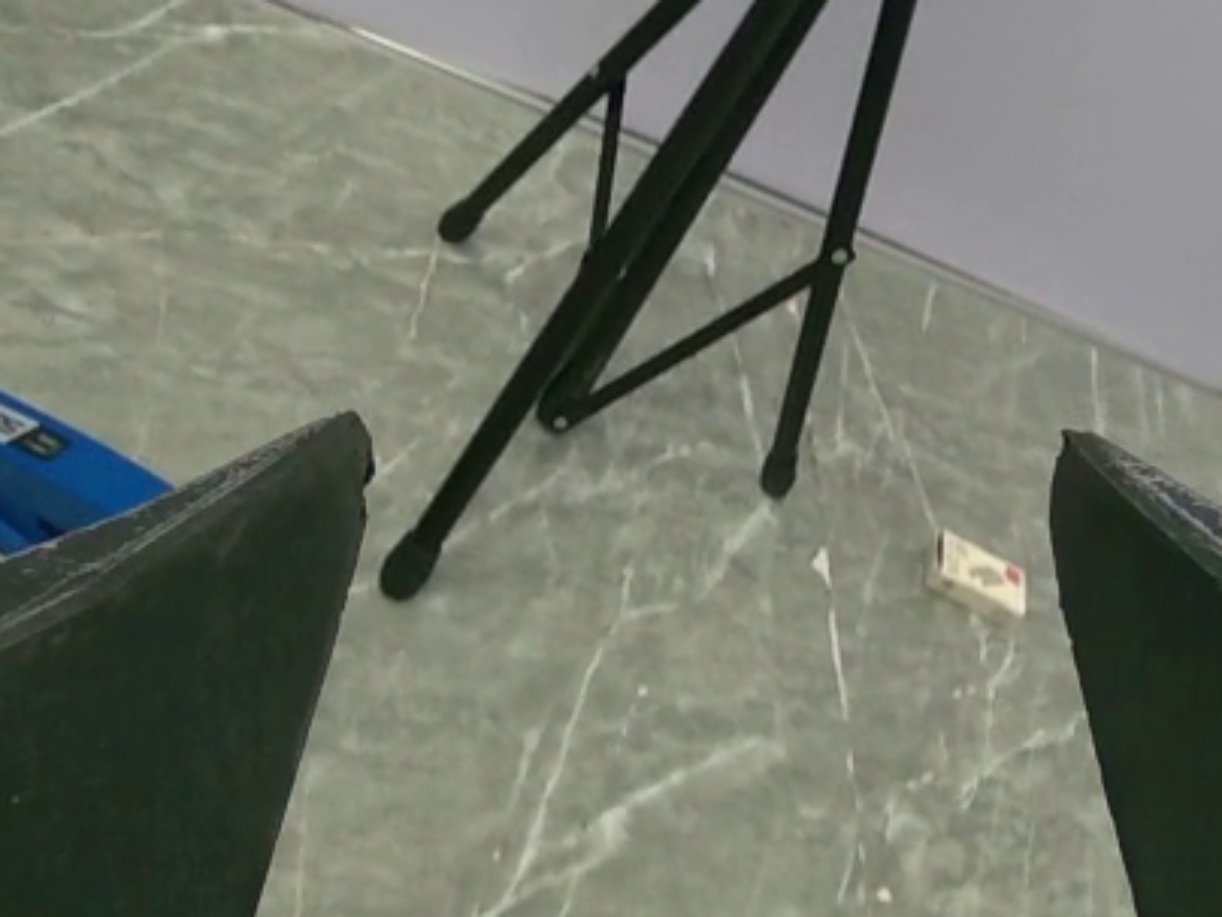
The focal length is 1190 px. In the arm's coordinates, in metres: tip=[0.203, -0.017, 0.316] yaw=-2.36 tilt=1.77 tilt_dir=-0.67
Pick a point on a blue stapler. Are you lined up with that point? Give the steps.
Blue stapler: pixel (7, 467)
Spot straight below the gripper: below the image
Gap right in the image ≈ -0.126 m
Gap up in the image ≈ 0.165 m
Image right, in the arm's axes = (cos(yaw), sin(yaw)) = (cos(-2.36), sin(-2.36)) = (-0.710, -0.704)
Image up, in the arm's axes = (-sin(yaw), cos(yaw)) = (0.704, -0.710)
Move = gap right × image right + gap up × image up = -0.126 × (-0.710, -0.704) + 0.165 × (0.704, -0.710) = (0.206, -0.028) m
Goal = tip + move = (0.203, -0.017) + (0.206, -0.028) = (0.409, -0.045) m
Distance to move = √(0.206² + (-0.028)²) = 0.208 m
Lined up (within 0.02 m)? 0.208 ≥ 0.02, so no
